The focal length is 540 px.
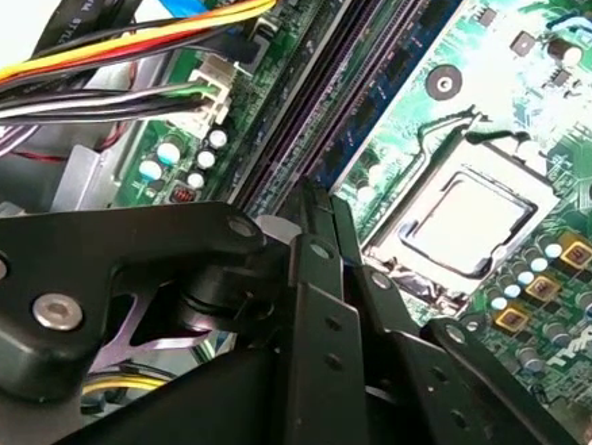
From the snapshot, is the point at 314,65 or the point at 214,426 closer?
the point at 214,426

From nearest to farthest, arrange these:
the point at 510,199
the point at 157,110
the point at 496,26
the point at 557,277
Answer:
the point at 157,110
the point at 496,26
the point at 510,199
the point at 557,277

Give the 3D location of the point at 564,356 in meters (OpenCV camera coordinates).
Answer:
(0.120, 0.060, 0.239)

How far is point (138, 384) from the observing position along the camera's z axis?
0.211 metres

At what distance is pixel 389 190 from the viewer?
0.656ft

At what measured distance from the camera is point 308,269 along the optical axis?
11.0 centimetres

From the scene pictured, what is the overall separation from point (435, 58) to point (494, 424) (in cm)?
11.9

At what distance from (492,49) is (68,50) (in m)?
0.127

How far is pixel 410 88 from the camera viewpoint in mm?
182

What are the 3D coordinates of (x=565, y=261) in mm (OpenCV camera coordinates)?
(106, 16, 213)

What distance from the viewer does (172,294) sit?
10.7 cm

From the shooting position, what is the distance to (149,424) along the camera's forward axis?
6.5 cm

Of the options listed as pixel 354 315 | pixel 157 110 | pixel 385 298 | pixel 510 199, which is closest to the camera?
pixel 354 315

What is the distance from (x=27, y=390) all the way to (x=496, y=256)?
179mm

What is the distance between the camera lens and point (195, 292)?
107mm

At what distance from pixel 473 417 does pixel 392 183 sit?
0.401 ft

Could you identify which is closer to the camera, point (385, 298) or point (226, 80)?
point (385, 298)

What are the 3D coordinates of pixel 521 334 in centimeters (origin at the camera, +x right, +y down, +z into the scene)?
(9.8, 4.9, 23.3)

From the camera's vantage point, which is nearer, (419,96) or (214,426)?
(214,426)

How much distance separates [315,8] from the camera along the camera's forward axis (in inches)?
6.64

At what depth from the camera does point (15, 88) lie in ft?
0.427

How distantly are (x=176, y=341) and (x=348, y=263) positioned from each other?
46 mm
